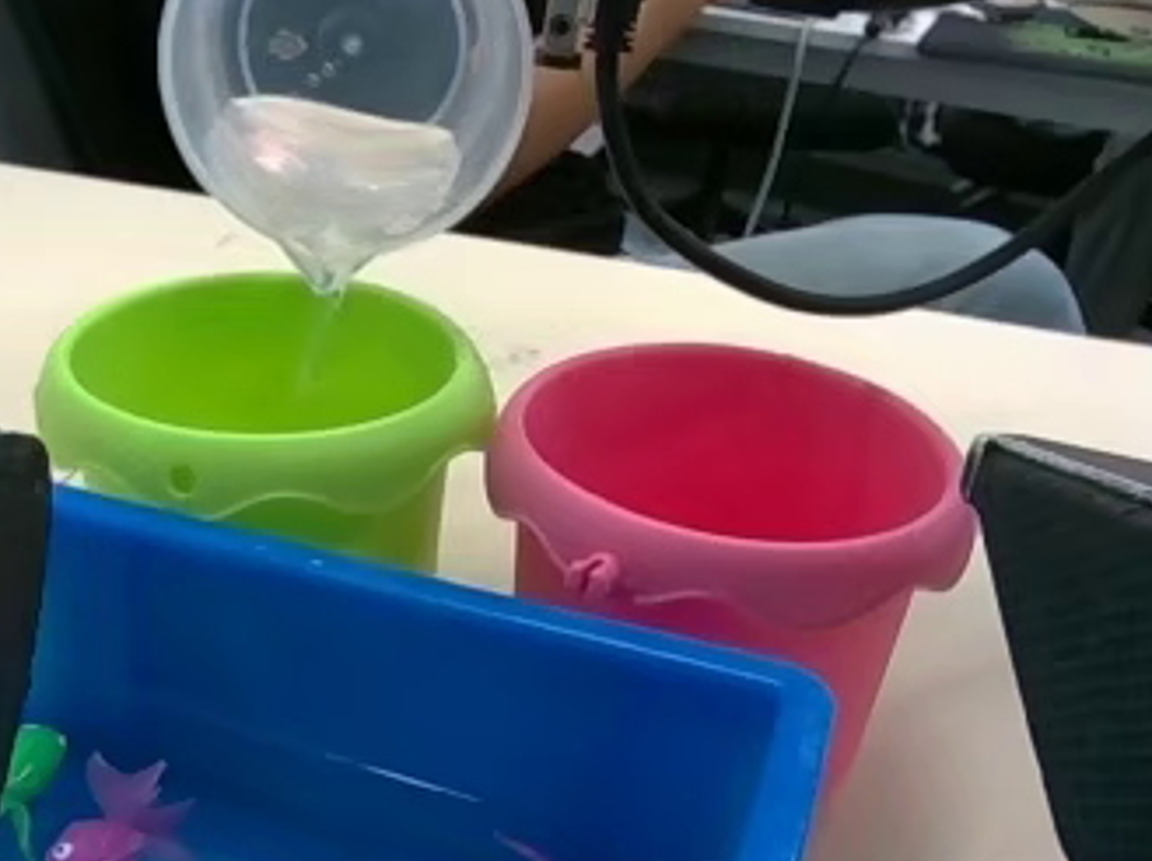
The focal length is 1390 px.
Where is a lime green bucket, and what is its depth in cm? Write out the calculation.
Location: (246, 400)
Opposite edges: (59, 344), (470, 447)
Span in pixels = sqrt((470 - 59)^2 + (447 - 344)^2) = 424 px
Real span ≈ 10.6 cm
Distance from the camera = focal length * real span / span in pixels = 1390 * 10.6 / 424 = 34.8 cm
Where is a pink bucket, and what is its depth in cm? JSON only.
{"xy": [723, 495], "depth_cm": 35.9}
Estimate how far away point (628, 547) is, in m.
0.287
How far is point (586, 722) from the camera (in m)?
0.274
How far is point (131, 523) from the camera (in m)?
0.299
